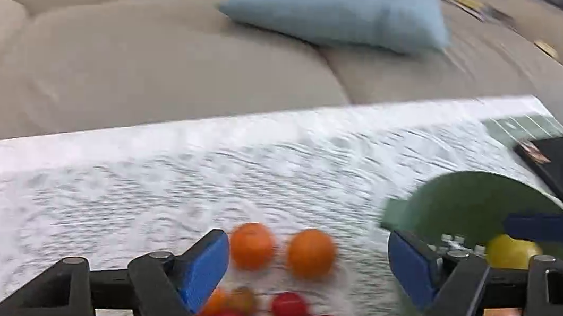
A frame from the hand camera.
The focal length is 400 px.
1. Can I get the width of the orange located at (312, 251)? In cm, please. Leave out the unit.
4.1
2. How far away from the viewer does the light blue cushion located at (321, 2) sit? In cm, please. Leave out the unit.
72.8
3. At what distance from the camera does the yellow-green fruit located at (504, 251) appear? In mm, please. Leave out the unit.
315
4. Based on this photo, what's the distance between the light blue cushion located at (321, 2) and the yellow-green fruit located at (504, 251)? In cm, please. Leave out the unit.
57.3
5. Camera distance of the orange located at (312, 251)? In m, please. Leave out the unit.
0.327
